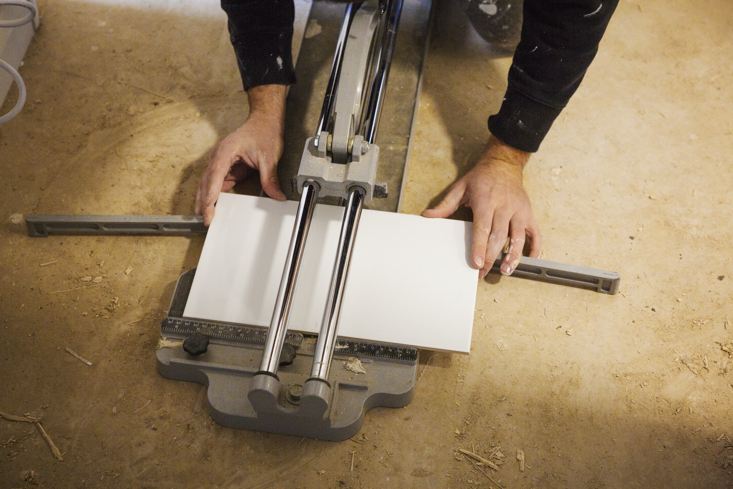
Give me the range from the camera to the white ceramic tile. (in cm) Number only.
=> 103.1
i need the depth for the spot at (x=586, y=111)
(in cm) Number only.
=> 128.8
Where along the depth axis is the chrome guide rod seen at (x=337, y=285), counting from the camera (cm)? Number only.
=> 89.3
